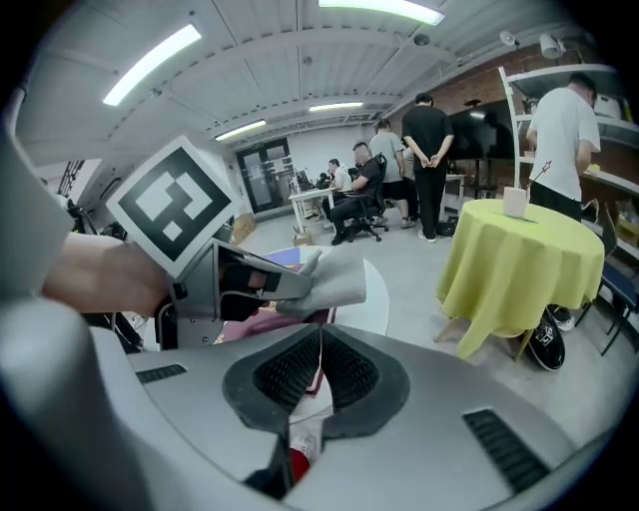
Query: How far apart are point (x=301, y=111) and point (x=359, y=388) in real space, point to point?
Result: 4.79 m
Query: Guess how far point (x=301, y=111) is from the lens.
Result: 3.07 m
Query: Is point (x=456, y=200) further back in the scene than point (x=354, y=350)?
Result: yes
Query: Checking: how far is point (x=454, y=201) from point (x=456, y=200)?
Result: 0.05 m
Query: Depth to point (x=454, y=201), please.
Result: 2.13 m
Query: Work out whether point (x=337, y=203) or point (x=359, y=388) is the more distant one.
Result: point (x=337, y=203)
